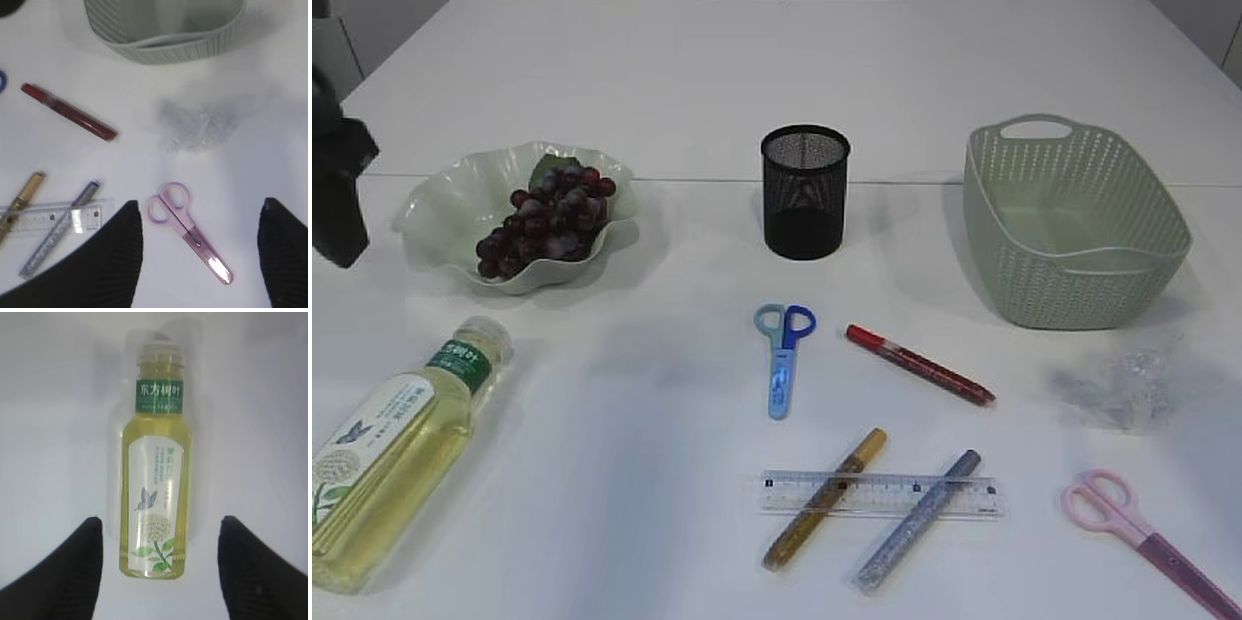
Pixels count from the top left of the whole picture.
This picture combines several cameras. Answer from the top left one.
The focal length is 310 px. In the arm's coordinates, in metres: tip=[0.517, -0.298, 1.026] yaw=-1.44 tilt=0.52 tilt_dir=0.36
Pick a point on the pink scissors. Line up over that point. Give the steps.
Pink scissors: pixel (188, 232)
Spot straight below the gripper: (221, 181)
Gap right in the image ≈ -0.036 m
Gap up in the image ≈ -0.054 m
Image right, in the arm's axes = (cos(yaw), sin(yaw)) = (cos(-1.44), sin(-1.44)) = (0.130, -0.991)
Image up, in the arm's axes = (-sin(yaw), cos(yaw)) = (0.991, 0.130)
Move = gap right × image right + gap up × image up = -0.036 × (0.130, -0.991) + (-0.054) × (0.991, 0.130) = (-0.058, 0.029) m
Goal = tip + move = (0.517, -0.298) + (-0.058, 0.029) = (0.459, -0.269) m
Length of the move = √((-0.058)² + 0.029²) = 0.065 m
Lined up before moving (within 0.02 m)? 0.065 ≥ 0.02, so no
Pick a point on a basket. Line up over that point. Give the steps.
Basket: pixel (165, 48)
Spot straight below the gripper: (221, 181)
Gap right in the image ≈ -0.049 m
Gap up in the image ≈ 0.126 m
Image right, in the arm's axes = (cos(yaw), sin(yaw)) = (cos(-1.44), sin(-1.44)) = (0.130, -0.991)
Image up, in the arm's axes = (-sin(yaw), cos(yaw)) = (0.991, 0.130)
Move = gap right × image right + gap up × image up = -0.049 × (0.130, -0.991) + 0.126 × (0.991, 0.130) = (0.118, 0.065) m
Goal = tip + move = (0.517, -0.298) + (0.118, 0.065) = (0.635, -0.233) m
Length of the move = √(0.118² + 0.065²) = 0.135 m
Lined up before moving (within 0.02 m)? 0.135 ≥ 0.02, so no
